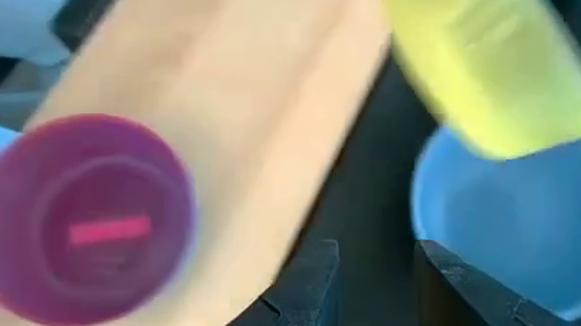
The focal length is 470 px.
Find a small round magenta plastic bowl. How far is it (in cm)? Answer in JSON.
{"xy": [81, 216], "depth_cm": 28.9}
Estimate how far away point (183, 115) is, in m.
0.326
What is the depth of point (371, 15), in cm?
36.6
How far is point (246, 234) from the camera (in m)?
0.311
